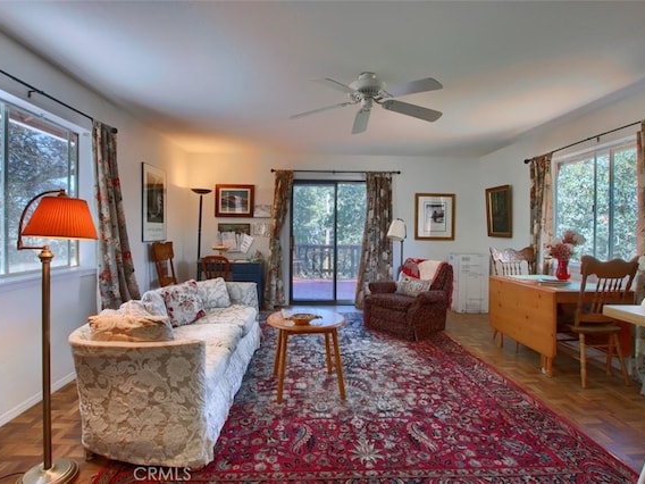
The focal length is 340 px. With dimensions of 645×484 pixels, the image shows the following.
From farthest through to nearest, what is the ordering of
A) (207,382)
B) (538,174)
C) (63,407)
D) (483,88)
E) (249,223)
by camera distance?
(249,223)
(538,174)
(483,88)
(63,407)
(207,382)

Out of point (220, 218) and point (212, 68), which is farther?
point (220, 218)

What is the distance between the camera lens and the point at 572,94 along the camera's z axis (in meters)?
3.07

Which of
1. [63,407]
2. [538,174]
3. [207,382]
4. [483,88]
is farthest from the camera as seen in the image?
[538,174]

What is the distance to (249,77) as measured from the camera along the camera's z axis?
273cm

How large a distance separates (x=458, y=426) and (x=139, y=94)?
3672mm

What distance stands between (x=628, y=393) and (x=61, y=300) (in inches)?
174

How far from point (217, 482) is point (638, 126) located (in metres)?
4.07

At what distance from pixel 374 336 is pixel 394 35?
2.96m

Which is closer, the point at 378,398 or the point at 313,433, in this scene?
the point at 313,433

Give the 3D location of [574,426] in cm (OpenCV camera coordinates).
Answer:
(156, 115, 216)

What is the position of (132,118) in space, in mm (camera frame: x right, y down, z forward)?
(-2094, -1354, 3716)

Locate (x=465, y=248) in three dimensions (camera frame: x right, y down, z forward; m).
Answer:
(2.35, 0.10, 5.69)

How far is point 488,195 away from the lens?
526cm

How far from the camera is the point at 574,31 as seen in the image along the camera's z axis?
2110mm

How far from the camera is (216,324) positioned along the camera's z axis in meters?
2.79

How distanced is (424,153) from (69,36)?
456cm

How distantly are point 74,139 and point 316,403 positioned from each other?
303cm

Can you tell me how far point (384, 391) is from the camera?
2.58 m

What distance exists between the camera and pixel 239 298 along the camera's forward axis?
3574 mm

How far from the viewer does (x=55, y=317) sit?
2572mm

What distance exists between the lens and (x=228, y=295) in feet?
11.7

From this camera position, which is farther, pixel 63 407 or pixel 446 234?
pixel 446 234
